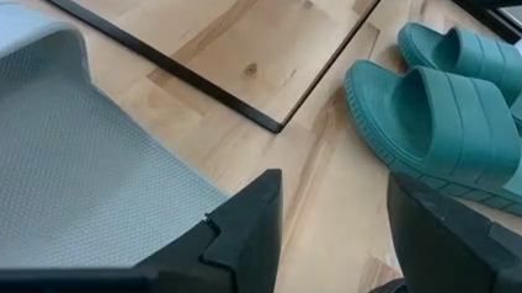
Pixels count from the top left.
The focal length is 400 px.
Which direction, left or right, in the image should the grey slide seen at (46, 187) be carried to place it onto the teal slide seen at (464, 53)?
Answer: Right
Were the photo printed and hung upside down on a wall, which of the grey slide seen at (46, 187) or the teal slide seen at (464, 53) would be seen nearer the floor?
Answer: The teal slide
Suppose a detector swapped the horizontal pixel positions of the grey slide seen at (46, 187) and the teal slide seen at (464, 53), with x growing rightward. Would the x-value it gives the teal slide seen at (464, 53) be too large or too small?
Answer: Too small
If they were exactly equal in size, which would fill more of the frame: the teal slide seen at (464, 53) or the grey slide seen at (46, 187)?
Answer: The grey slide
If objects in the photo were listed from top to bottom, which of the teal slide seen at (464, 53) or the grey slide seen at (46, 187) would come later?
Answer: The grey slide
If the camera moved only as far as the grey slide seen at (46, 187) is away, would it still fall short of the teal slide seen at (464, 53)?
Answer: Yes
